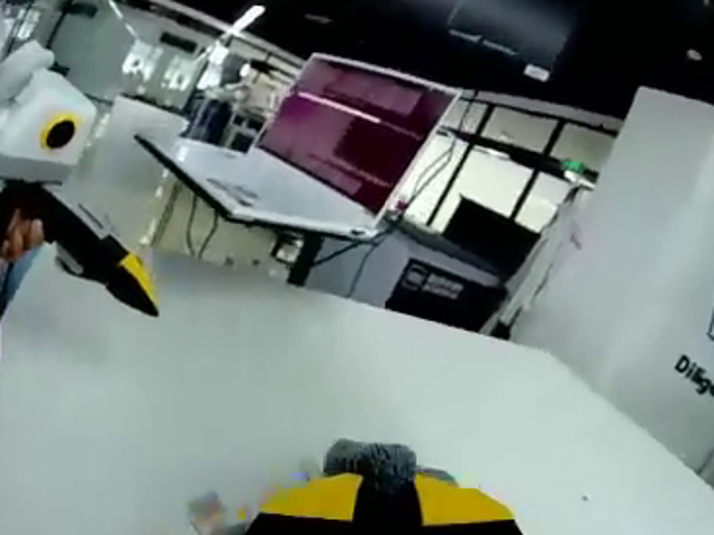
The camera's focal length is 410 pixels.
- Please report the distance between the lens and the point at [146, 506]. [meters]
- Estimated at 0.183 m.
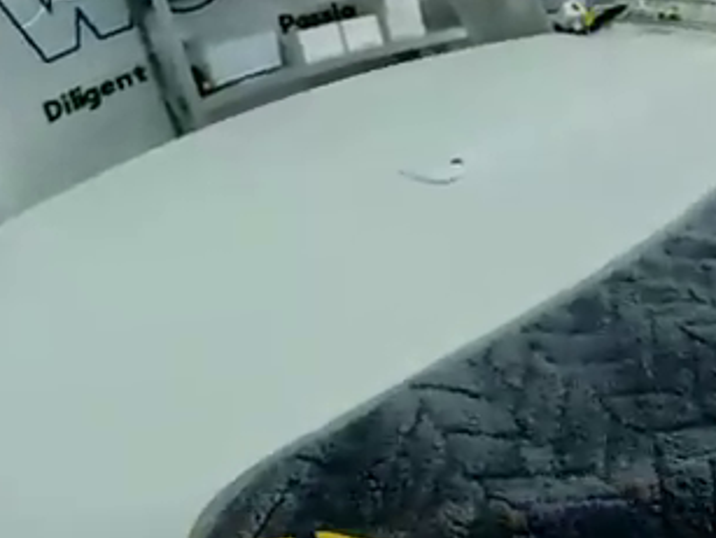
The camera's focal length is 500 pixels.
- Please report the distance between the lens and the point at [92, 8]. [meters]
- Estimated at 1.922 m.
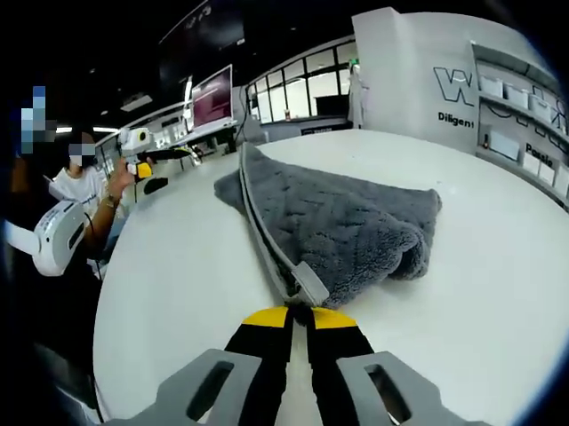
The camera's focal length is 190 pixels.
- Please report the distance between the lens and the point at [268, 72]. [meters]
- Estimated at 4.348 m.
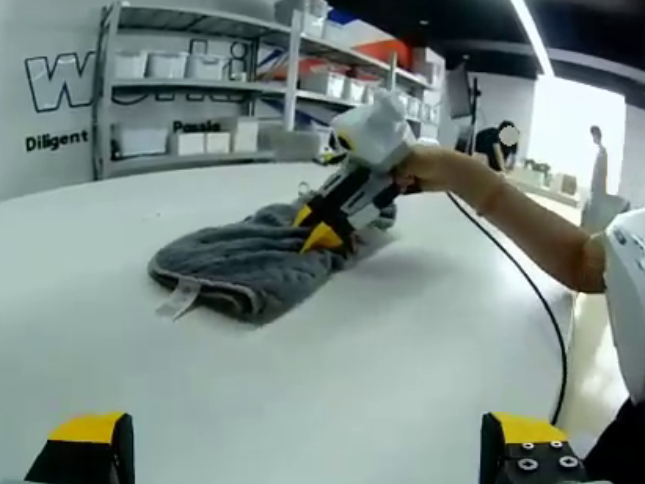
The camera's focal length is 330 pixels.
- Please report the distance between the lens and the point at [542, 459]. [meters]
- Estimated at 0.065 m.
